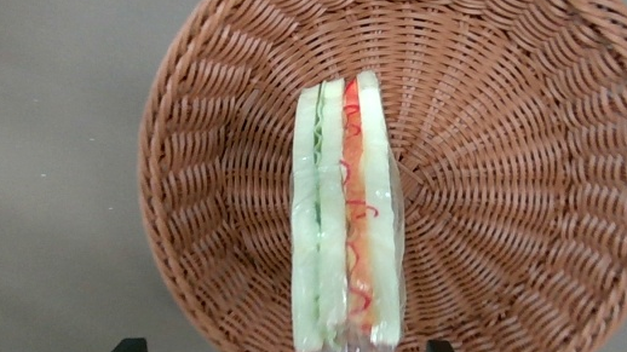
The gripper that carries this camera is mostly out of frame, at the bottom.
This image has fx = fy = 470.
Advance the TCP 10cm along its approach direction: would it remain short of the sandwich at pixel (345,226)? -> No
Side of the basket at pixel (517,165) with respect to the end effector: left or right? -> Right
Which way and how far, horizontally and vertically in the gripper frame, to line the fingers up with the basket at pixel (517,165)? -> Right 13.0cm, up 5.0cm
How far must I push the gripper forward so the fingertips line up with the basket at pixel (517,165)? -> 13.2cm
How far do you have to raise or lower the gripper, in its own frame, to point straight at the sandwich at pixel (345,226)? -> Up 3.1cm
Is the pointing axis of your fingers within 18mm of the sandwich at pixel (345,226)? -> No
